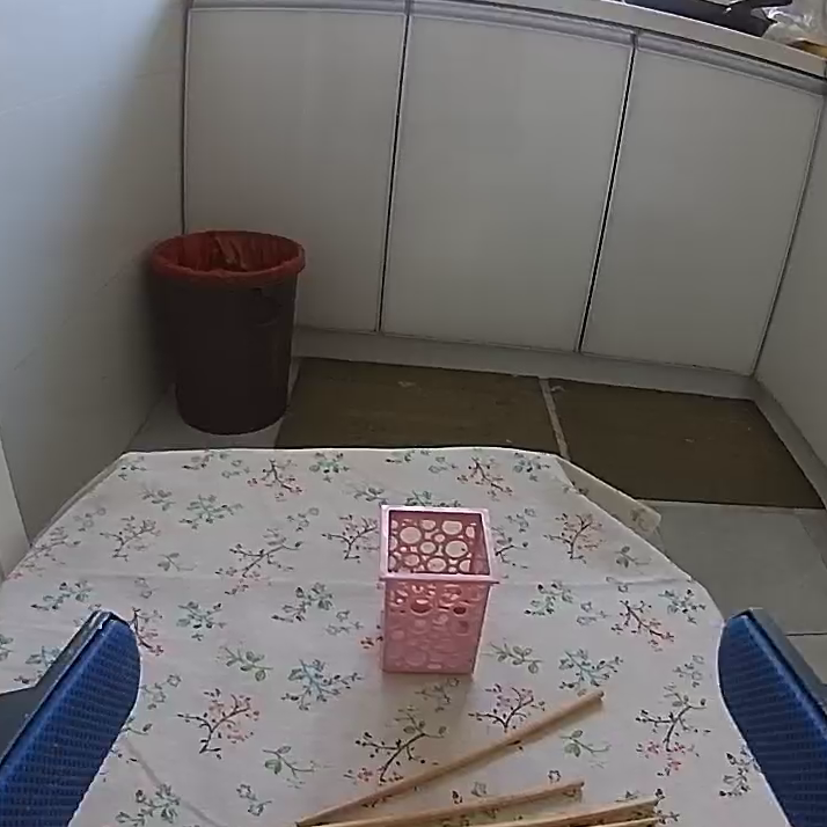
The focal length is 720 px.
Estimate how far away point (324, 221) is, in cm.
129.7
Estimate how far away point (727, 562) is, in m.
1.046
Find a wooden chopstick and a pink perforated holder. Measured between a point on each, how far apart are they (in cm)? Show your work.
Wooden chopstick: pixel (578, 707), depth: about 48.3 cm
Pink perforated holder: pixel (436, 550), depth: about 52.5 cm
Gap across the image: about 15.2 cm
Depth gap = 52.5 - 48.3 = 4.2 cm
Distance = sqrt(gap across the image^2 + depth gap^2) = sqrt(15.2^2 + 4.2^2) = 15.8 cm
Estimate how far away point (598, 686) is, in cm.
50.3
